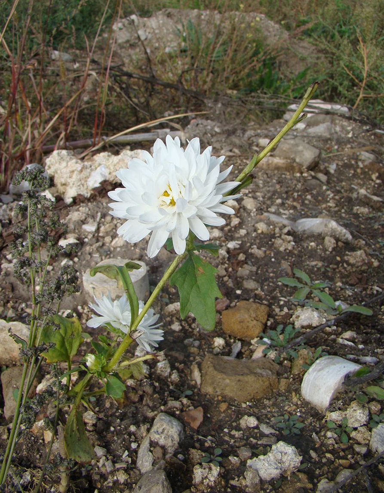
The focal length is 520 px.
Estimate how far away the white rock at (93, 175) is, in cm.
57.8
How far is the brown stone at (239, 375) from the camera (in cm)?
38.4
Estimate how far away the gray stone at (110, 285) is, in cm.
43.7
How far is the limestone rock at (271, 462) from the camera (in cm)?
32.8
